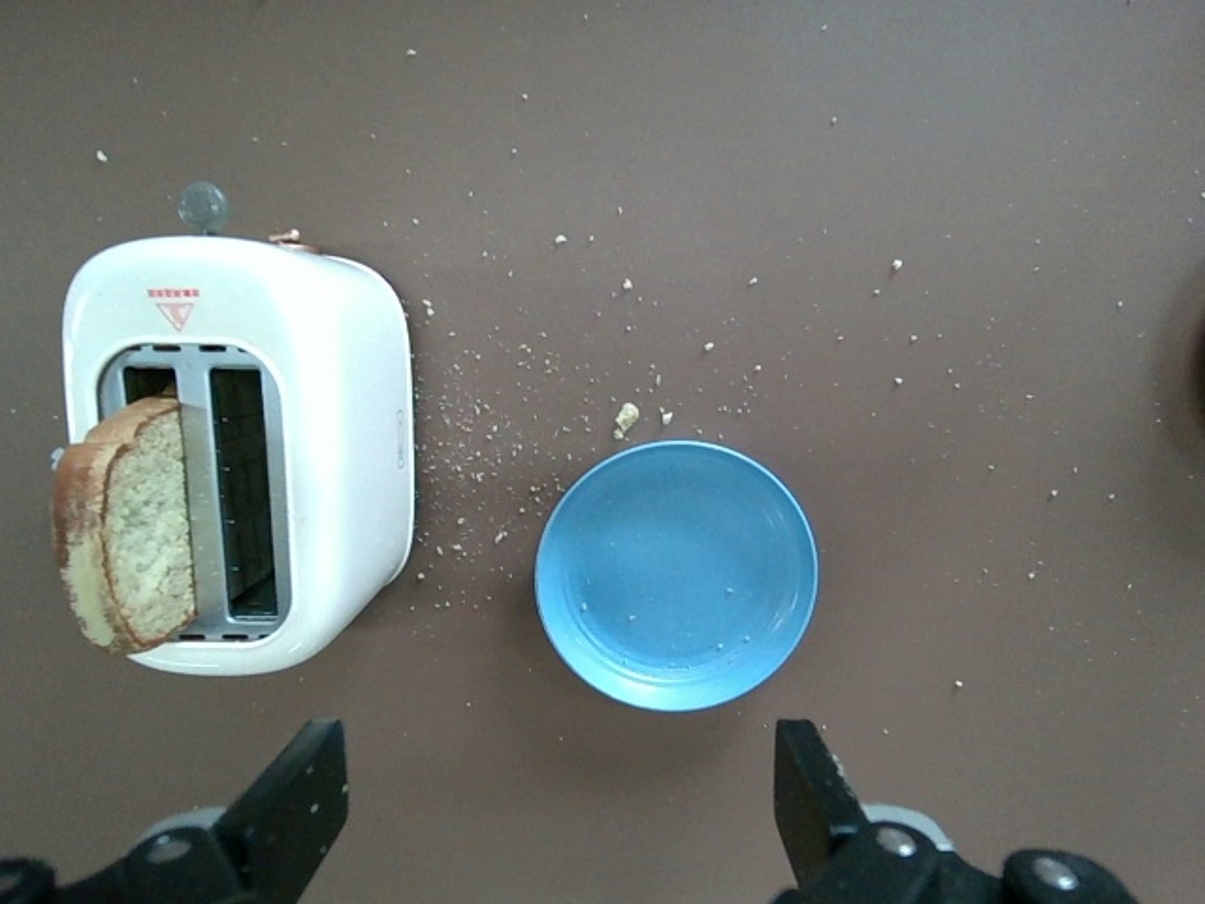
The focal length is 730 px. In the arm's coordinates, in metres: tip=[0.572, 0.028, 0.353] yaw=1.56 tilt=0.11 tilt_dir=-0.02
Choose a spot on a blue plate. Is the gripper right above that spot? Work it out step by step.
Blue plate: at (676, 573)
Where the gripper would land: (594, 449)
Error right in the image ≈ 0.057 m
Error up in the image ≈ -0.092 m
Image right, in the arm's axes = (cos(yaw), sin(yaw)) = (cos(1.56), sin(1.56)) = (0.011, 1.000)
Image up, in the arm's axes = (-sin(yaw), cos(yaw)) = (-1.000, 0.011)
Move = error right * image right + error up * image up = 0.057 * (0.011, 1.000) + (-0.092) * (-1.000, 0.011) = (0.093, 0.056) m
Goal = tip + move = (0.572, 0.028) + (0.093, 0.056) = (0.665, 0.084) m
Distance to move = sqrt(0.093^2 + 0.056^2) = 0.109 m
Lined up (within 0.02 m)? 0.109 >= 0.02, so no
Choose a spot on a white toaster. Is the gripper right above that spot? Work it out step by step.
White toaster: at (341, 432)
Where the gripper would land: (594, 449)
Error right in the image ≈ -0.126 m
Error up in the image ≈ 0.038 m
Image right, in the arm's axes = (cos(yaw), sin(yaw)) = (cos(1.56), sin(1.56)) = (0.011, 1.000)
Image up, in the arm's axes = (-sin(yaw), cos(yaw)) = (-1.000, 0.011)
Move = error right * image right + error up * image up = -0.126 * (0.011, 1.000) + 0.038 * (-1.000, 0.011) = (-0.039, -0.126) m
Goal = tip + move = (0.572, 0.028) + (-0.039, -0.126) = (0.533, -0.098) m
Distance to move = sqrt((-0.039)^2 + (-0.126)^2) = 0.132 m
Lined up (within 0.02 m)? 0.132 >= 0.02, so no
